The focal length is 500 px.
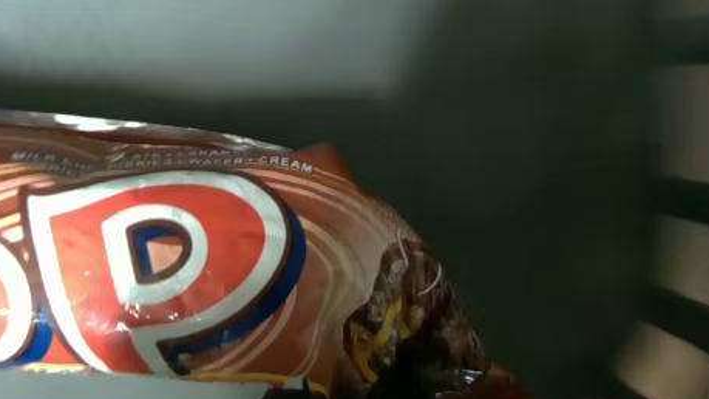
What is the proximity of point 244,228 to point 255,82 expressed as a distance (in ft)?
0.158

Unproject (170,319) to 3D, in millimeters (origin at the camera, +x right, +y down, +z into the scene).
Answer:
(-27, 17, 73)

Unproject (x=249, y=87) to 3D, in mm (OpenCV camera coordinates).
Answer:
(-24, -25, 111)

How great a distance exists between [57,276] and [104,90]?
4.7 centimetres

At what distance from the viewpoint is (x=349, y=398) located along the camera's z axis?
0.241 ft

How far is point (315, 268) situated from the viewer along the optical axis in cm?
7.5

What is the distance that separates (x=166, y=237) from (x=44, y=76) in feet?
0.178

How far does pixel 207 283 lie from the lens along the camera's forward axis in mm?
73

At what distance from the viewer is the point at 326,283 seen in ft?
0.246

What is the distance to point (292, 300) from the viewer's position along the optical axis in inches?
2.92

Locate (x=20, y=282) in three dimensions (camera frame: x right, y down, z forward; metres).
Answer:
(-0.049, 0.012, 0.072)

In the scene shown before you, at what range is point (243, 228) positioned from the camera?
0.242 ft

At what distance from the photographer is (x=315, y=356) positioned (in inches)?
2.91

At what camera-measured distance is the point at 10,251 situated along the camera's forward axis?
71 mm

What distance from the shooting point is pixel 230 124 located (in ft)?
0.365

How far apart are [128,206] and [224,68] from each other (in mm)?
47
